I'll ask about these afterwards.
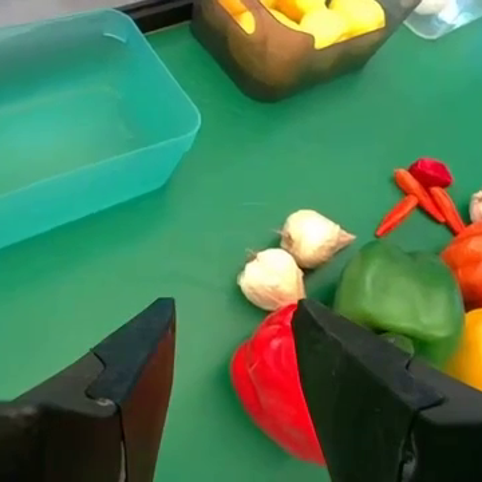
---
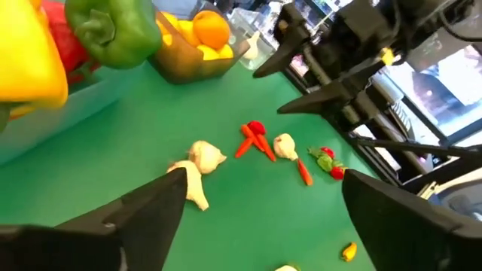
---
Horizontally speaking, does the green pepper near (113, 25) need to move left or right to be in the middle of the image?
right
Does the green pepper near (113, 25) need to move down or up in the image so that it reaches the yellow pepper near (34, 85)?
down
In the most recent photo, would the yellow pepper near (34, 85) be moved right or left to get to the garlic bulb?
right
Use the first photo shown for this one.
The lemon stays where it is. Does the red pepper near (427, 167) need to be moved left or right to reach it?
left
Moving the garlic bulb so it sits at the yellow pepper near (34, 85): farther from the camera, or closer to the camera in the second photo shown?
closer
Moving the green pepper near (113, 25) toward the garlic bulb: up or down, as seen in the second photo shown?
down
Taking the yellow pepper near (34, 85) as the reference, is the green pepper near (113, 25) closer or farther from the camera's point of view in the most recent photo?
farther
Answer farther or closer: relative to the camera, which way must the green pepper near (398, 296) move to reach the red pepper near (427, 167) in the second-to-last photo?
farther
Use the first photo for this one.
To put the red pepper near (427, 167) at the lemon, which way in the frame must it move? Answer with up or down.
up
